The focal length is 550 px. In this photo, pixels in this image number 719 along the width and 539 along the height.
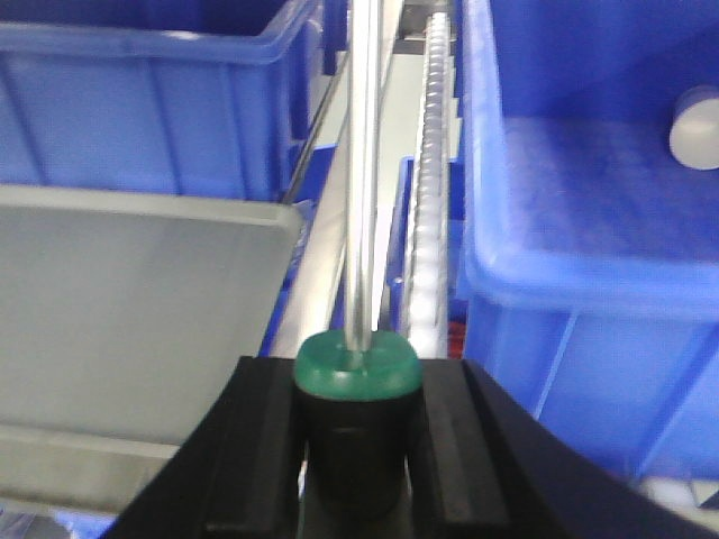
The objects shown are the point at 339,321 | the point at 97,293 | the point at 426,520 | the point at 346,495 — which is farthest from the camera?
the point at 97,293

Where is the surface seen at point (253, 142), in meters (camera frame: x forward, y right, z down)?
(0.479, -0.091, -0.094)

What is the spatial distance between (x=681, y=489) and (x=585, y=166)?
34.8 cm

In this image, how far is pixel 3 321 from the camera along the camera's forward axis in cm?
42.7

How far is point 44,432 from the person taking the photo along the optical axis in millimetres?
339

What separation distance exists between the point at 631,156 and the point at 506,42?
0.597ft

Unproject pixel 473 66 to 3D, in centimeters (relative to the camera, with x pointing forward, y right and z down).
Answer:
(38.3, 7.8, -12.7)

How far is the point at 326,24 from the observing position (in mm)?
707

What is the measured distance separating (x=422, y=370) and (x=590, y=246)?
42.4 cm

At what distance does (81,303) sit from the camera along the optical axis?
1.439 ft

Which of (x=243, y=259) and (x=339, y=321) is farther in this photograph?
(x=243, y=259)

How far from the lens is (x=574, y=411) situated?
0.930 ft

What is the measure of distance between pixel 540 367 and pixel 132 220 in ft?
1.309

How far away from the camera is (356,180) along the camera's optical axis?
112 mm

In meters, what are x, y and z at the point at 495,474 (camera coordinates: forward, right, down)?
(0.079, 0.019, 0.032)

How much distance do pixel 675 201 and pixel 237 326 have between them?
420 mm

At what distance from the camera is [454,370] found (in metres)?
0.106

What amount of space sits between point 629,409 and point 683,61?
47.2 cm

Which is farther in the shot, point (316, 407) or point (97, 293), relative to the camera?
point (97, 293)

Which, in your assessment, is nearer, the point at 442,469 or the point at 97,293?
the point at 442,469

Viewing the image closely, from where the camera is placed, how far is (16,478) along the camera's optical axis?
317 mm

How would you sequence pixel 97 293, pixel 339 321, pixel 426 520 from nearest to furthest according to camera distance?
1. pixel 426 520
2. pixel 339 321
3. pixel 97 293

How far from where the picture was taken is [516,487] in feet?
0.239
